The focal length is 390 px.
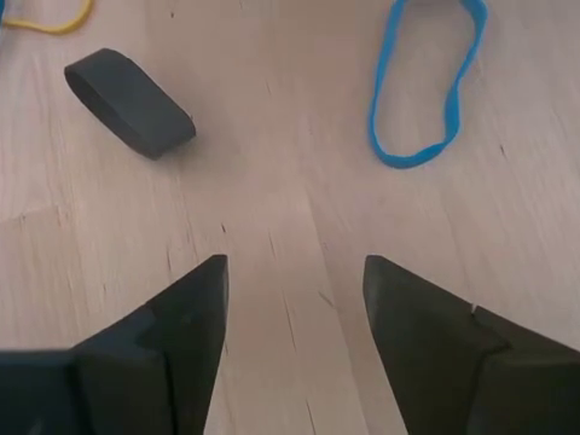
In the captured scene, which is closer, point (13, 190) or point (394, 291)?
point (394, 291)

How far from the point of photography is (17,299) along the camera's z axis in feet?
0.49

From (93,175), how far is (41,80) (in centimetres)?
5.1

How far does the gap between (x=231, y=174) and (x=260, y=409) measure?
8.7 cm

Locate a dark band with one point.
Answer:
[129,117]

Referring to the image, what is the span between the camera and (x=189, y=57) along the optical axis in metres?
0.16

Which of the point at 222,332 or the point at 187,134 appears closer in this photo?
the point at 222,332

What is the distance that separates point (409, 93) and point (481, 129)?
0.096ft

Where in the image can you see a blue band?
(428,83)

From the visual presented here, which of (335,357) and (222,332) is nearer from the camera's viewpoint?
(222,332)

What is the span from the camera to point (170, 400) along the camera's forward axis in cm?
6.2

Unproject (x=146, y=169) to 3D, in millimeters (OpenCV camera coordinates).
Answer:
(-58, -19, 153)

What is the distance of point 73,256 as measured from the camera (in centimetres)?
15.0

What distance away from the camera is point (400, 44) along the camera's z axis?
154mm

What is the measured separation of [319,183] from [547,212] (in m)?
0.08

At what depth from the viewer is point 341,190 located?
0.15 m

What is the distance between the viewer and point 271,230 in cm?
14.8

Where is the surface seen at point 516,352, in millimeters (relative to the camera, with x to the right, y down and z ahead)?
(34, 20, 62)

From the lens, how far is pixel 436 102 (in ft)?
0.49
